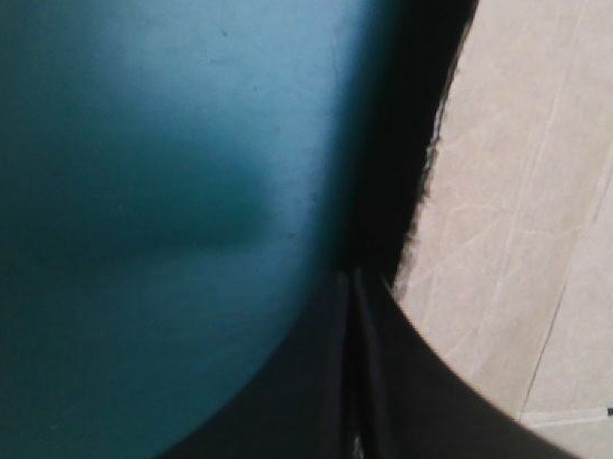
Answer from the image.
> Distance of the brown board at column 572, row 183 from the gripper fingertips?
~0.111 m
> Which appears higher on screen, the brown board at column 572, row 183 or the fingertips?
the brown board at column 572, row 183
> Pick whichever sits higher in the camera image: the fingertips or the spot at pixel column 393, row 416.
the fingertips
